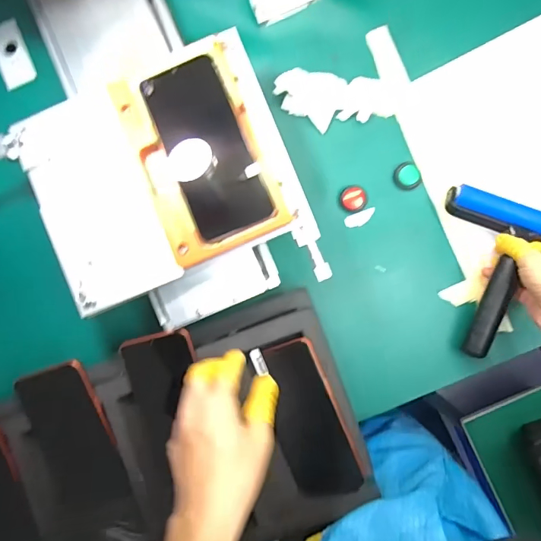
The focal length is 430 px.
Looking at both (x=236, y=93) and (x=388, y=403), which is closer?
(x=236, y=93)

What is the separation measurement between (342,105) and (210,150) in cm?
23.3

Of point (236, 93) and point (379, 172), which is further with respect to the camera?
point (379, 172)

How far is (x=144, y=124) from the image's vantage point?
39.5 cm

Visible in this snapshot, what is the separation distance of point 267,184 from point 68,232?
200 mm

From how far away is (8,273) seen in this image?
21.51 inches

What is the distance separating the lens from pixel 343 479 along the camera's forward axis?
1.514 ft

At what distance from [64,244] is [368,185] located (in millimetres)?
339

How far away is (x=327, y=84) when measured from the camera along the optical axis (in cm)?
50.0

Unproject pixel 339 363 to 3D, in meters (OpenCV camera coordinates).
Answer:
(0.081, 0.110, 0.508)

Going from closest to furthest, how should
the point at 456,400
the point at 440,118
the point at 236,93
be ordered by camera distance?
the point at 236,93 → the point at 440,118 → the point at 456,400

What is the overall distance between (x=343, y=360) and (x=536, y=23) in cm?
45.3

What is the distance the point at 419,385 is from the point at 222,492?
0.291 meters

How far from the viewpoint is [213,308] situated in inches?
17.03

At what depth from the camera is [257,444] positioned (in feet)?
1.089

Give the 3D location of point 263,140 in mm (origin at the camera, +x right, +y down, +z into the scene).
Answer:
(-7, -120, 398)

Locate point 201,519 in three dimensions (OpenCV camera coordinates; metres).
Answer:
(-0.047, 0.171, 0.296)

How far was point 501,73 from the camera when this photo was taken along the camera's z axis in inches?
20.03

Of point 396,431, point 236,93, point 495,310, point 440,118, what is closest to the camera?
point 236,93

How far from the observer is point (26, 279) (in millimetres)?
553

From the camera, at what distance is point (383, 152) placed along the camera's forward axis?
508 mm

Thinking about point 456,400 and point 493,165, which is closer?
point 493,165

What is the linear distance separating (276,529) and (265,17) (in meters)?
0.573
